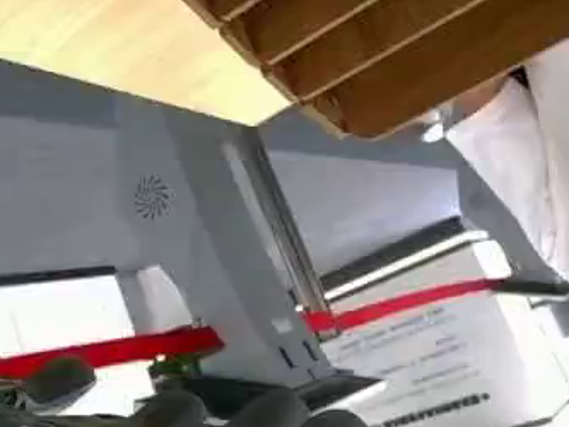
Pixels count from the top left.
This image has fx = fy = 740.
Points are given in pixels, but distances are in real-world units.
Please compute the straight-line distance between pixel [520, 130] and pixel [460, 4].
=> 76.7 cm
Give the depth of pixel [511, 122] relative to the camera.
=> 99.7 cm
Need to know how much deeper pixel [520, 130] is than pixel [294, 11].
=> 72.8 cm
